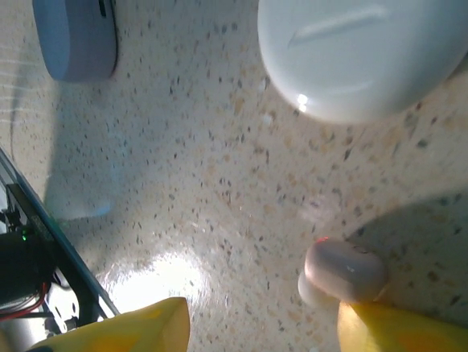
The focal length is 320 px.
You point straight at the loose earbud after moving 2 centimetres to the right and 2 centimetres up.
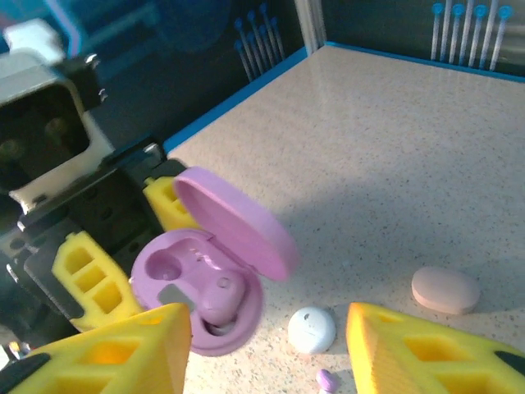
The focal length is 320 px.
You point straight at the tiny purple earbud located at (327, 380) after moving 6 centimetres to the right and 21 centimetres down.
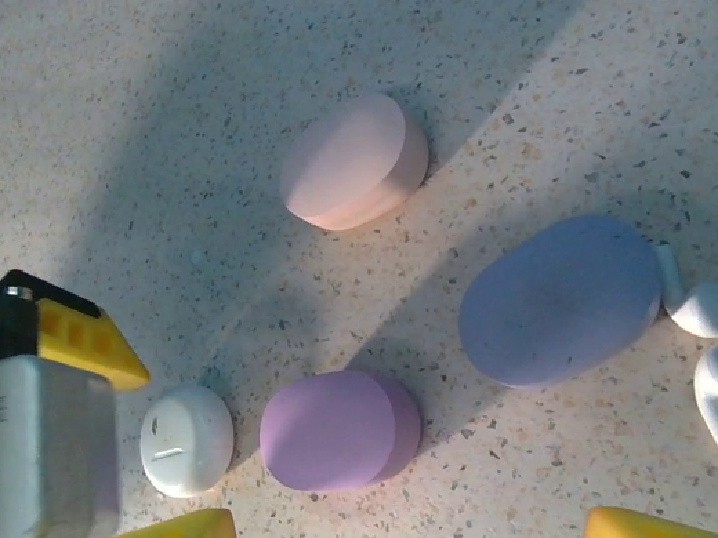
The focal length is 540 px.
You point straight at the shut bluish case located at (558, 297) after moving 4 centimetres to the right and 2 centimetres up.
